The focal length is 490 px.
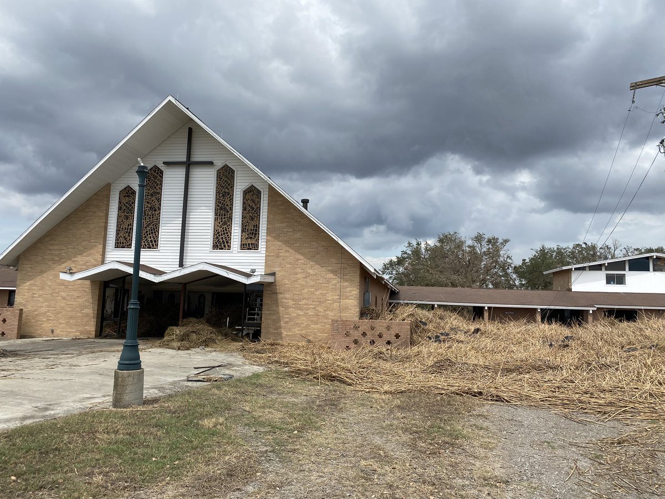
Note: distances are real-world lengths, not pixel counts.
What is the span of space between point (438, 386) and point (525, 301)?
2020 centimetres

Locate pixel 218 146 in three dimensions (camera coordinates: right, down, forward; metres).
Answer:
(-4.49, -4.06, 19.27)

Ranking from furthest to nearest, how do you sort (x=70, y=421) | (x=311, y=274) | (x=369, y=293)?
(x=369, y=293) > (x=311, y=274) > (x=70, y=421)

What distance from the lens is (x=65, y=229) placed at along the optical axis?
19.8 m

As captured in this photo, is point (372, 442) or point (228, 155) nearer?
point (372, 442)

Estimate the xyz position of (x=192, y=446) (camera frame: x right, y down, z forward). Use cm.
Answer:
(-167, 234, 582)

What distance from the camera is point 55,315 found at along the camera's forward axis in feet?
63.9

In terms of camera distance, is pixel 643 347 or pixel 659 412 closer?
pixel 659 412

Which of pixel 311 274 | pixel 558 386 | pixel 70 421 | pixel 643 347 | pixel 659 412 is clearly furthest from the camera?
pixel 311 274

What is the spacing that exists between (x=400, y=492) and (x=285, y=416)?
10.2 feet

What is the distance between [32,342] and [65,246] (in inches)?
165

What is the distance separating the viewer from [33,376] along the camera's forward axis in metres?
9.84

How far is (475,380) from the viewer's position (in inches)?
427

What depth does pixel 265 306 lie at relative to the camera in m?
18.0

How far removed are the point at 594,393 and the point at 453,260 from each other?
44054mm

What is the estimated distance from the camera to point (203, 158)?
19.4 m

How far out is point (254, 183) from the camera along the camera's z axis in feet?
62.0

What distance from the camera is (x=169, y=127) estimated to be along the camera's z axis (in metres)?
19.2

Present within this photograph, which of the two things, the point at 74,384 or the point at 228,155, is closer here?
the point at 74,384

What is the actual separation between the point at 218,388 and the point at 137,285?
2.61 meters

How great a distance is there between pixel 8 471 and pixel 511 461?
215 inches

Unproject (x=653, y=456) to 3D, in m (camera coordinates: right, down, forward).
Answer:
(4.12, 2.65, 6.27)

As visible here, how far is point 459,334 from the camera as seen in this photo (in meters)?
17.5
